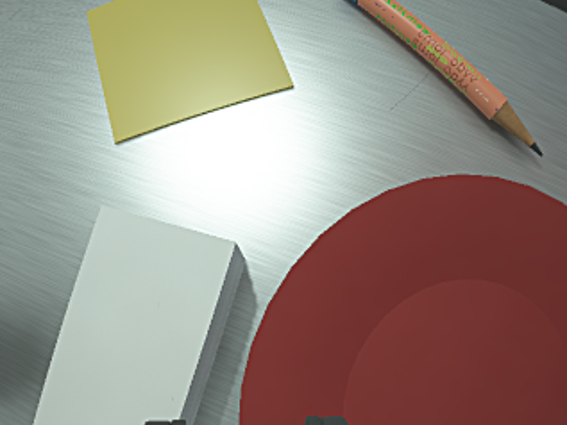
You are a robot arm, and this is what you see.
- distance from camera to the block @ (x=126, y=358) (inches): 6.4
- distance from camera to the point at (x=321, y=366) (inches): 7.5
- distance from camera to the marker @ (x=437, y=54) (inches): 8.9
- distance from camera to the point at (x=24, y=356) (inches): 7.9
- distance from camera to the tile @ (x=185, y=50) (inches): 9.4
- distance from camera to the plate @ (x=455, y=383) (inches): 7.6
